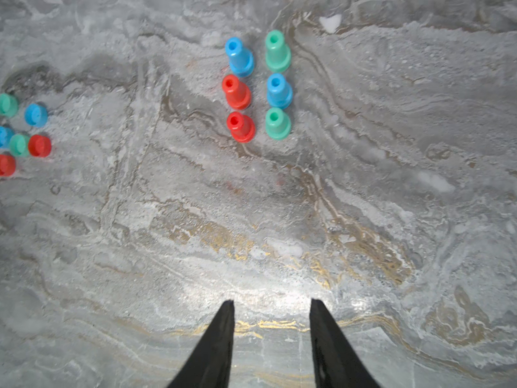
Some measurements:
Q1. What distance lies between the blue cap @ (239,54) and the tips of the gripper in centimeters?
A1. 20.4 cm

Q2. Determine whether the green cap @ (278,120) is within 7 cm of the end-effector fingertips.
A2. nope

Q3. In its own camera frame, must the tool tip rise or drop to point straight at the red cap @ (237,92)?
A3. up

Q4. how much do we shift the wrist sideways to center the fingers on the red cap @ (237,92)
I need it in centimeters.
A4. left by 3.7 cm

Q5. What's the approach-axis offset to the red cap @ (237,92) from the fingertips in centimeters?
A5. 15.9 cm

